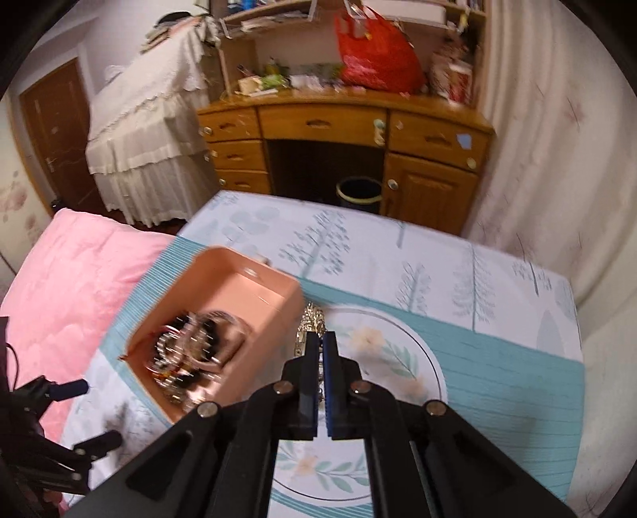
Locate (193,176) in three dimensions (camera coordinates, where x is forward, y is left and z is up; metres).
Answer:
(1.069, 0.651, 0.507)

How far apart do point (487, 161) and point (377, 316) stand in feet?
2.411

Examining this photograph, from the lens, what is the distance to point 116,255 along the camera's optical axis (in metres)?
0.542

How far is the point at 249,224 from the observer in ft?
1.177

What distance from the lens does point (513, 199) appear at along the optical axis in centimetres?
41.8

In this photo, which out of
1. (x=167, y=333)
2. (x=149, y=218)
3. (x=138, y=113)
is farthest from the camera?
(x=149, y=218)

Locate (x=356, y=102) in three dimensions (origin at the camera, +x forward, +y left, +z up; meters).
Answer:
(0.639, -0.118, 0.553)

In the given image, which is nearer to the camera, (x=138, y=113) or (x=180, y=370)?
(x=180, y=370)

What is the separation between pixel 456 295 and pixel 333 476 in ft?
0.764

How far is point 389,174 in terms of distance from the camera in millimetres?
797

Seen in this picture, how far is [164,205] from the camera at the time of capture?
1.262 metres

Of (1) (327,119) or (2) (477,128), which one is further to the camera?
(1) (327,119)

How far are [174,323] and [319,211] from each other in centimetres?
25.7

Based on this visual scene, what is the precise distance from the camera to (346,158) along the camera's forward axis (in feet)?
3.595

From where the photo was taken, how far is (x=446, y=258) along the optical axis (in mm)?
293

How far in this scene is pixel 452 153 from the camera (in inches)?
25.19

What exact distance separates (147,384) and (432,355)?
0.938 feet
